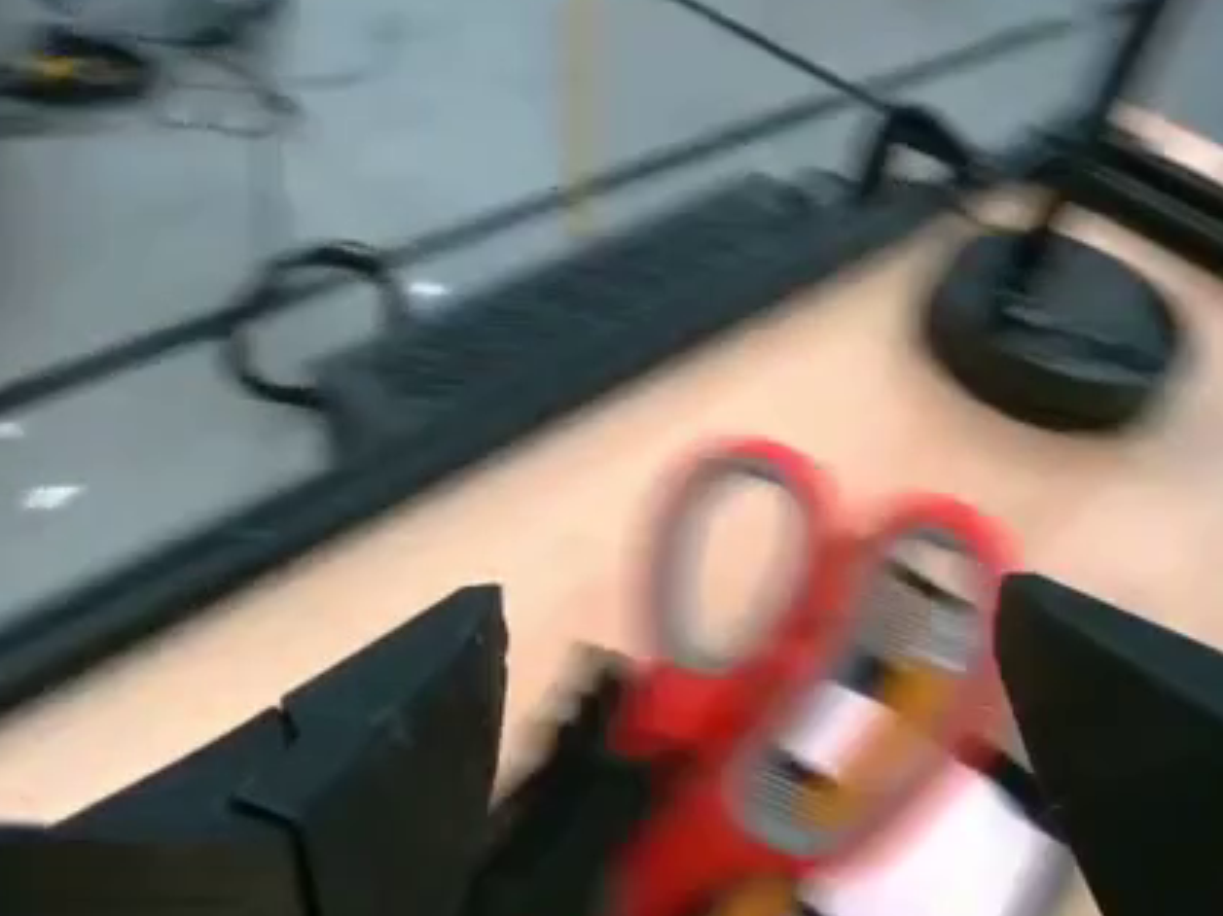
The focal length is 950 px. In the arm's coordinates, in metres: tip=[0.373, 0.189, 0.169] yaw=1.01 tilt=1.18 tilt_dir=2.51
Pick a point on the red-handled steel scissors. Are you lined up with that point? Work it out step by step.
Red-handled steel scissors: pixel (751, 824)
Where the gripper would land, going straight down: (632, 911)
Error right in the picture: about 0.018 m
Error up in the picture: about 0.009 m
Picture right, in the arm's axes = (cos(yaw), sin(yaw)) = (cos(1.01), sin(1.01)) = (0.532, 0.847)
Picture up, in the arm's axes = (-sin(yaw), cos(yaw)) = (-0.847, 0.532)
Move = error right * picture right + error up * picture up = 0.018 * (0.532, 0.847) + 0.009 * (-0.847, 0.532) = (0.002, 0.020) m
Goal = tip + move = (0.373, 0.189) + (0.002, 0.020) = (0.375, 0.209) m
Distance to move = sqrt(0.002^2 + 0.020^2) = 0.02010 m
Lined up (within 0.02 m)? 0.02010 >= 0.02, so no
